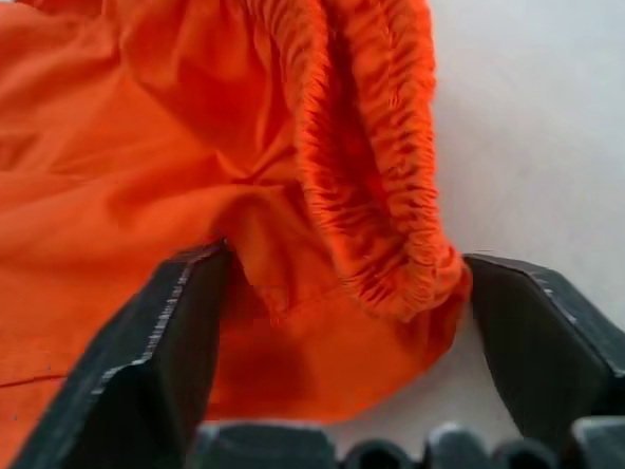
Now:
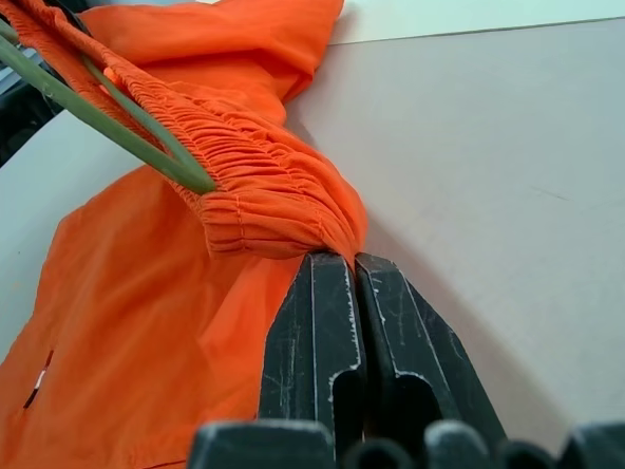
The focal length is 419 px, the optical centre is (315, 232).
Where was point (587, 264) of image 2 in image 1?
out of view
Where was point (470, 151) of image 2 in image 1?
out of view
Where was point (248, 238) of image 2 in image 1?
moved
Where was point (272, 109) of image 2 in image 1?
out of view
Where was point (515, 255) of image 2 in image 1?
out of view
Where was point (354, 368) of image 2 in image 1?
on the gripper
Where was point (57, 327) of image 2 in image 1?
out of view
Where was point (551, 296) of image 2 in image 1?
out of view
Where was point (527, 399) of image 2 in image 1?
out of view
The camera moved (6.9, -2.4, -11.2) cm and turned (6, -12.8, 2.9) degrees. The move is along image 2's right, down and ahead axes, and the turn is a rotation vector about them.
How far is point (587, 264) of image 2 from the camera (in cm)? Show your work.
Match in image 1: out of view, so can't triangulate
Estimated depth ≈ 15.2 cm
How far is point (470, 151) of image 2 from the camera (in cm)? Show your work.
Match in image 1: out of view, so can't triangulate
Estimated depth ≈ 21.7 cm
